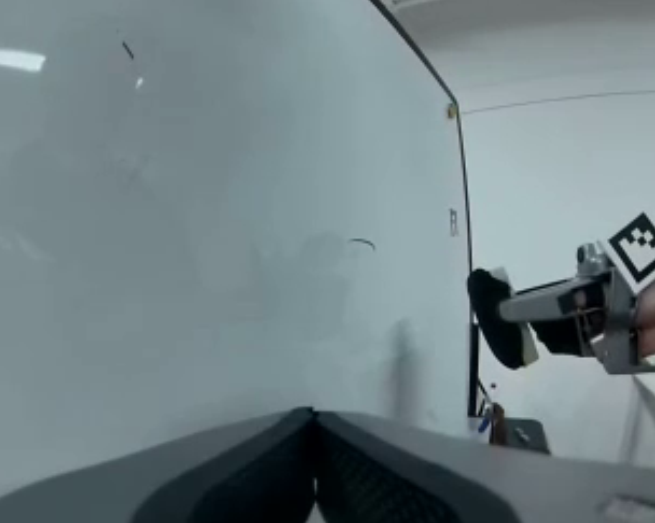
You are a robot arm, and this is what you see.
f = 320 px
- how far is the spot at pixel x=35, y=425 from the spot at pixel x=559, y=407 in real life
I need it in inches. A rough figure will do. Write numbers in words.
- eighty-four inches
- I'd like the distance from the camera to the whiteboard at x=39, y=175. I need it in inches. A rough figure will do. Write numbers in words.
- five inches
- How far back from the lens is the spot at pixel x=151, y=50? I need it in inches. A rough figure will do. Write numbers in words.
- six inches
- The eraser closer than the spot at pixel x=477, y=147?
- yes
